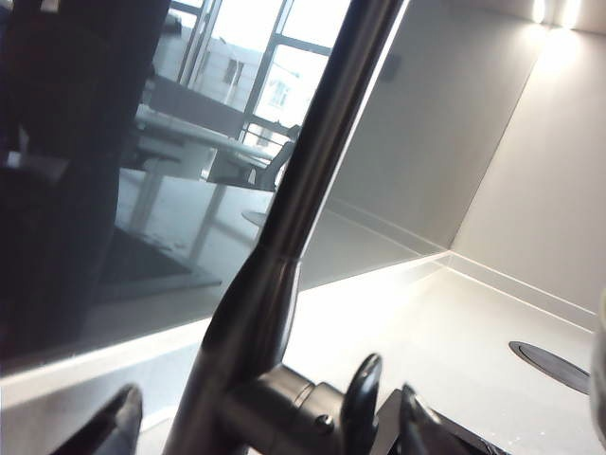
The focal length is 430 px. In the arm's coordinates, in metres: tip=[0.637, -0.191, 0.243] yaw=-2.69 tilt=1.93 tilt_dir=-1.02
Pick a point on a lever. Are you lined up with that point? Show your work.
Lever: at (362, 392)
Spot straight below the gripper: below the picture
Offset right in the picture: about 0.027 m
Offset up in the picture: about 0.027 m
Picture right, in the arm's axes = (cos(yaw), sin(yaw)) = (cos(-2.69), sin(-2.69)) = (-0.900, -0.436)
Picture up, in the arm's axes = (-sin(yaw), cos(yaw)) = (0.436, -0.900)
Move = offset right * picture right + offset up * picture up = 0.027 * (-0.900, -0.436) + 0.027 * (0.436, -0.900) = (-0.013, -0.036) m
Goal = tip + move = (0.637, -0.191) + (-0.013, -0.036) = (0.624, -0.227) m
Distance to move = sqrt((-0.013)^2 + (-0.036)^2) = 0.038 m
Lined up (within 0.02 m)? 0.038 >= 0.02, so no
